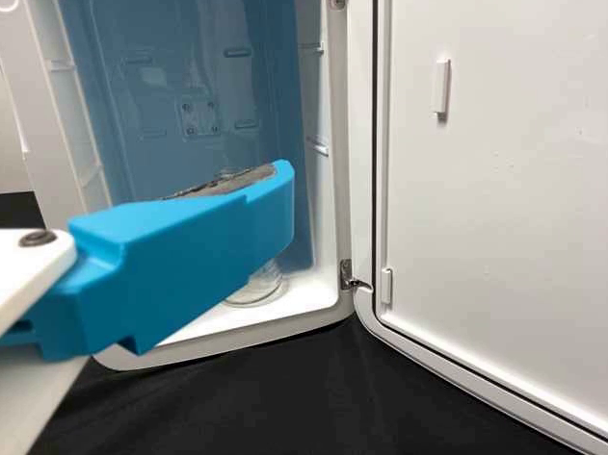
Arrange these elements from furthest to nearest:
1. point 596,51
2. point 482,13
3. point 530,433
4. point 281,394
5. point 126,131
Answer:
1. point 126,131
2. point 281,394
3. point 530,433
4. point 482,13
5. point 596,51

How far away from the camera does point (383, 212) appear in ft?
1.18

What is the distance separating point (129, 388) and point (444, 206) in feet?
1.05

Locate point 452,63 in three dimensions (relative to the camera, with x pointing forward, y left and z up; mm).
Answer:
(278, -97, 107)

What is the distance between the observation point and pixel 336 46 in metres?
0.34

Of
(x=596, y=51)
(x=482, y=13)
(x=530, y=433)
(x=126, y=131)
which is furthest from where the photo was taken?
(x=126, y=131)

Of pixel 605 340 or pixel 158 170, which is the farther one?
pixel 158 170

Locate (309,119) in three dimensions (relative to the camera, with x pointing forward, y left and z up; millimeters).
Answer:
(406, -6, 105)

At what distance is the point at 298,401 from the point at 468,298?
0.16 m

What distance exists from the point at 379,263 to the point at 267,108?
268 mm

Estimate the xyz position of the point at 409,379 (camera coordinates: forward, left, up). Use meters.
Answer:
(0.367, -0.091, -0.132)

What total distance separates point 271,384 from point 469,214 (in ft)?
0.73

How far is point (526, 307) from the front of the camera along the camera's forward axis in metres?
0.29

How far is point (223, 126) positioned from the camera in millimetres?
529

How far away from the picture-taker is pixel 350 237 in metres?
0.40

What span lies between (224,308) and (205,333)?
0.131 ft

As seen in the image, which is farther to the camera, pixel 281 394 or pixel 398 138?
pixel 281 394

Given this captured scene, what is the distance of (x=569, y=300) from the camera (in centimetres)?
26.7

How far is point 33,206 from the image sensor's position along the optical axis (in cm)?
89.5

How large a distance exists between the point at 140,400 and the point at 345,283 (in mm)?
215

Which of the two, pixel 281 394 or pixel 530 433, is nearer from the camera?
pixel 530 433

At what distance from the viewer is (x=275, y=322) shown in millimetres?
422

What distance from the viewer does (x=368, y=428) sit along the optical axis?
327 millimetres
